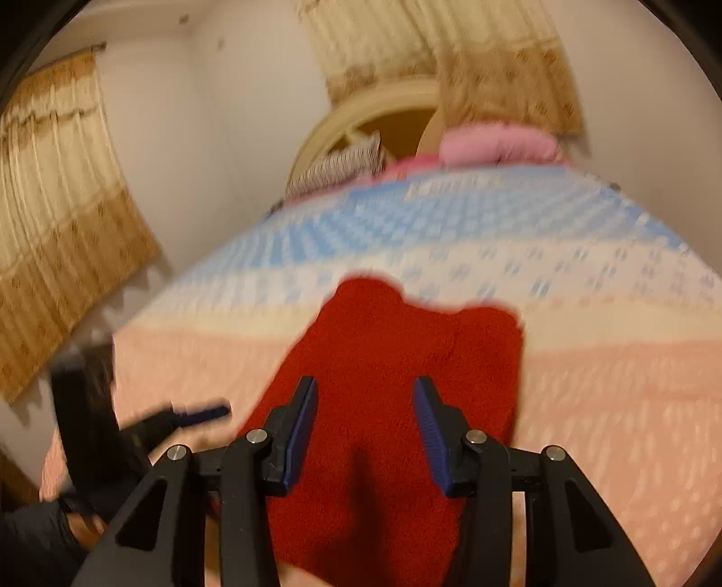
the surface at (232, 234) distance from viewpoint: 208 cm
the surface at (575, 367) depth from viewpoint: 18 cm
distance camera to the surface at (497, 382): 19 cm
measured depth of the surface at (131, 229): 124 cm
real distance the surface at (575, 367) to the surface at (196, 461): 26 cm
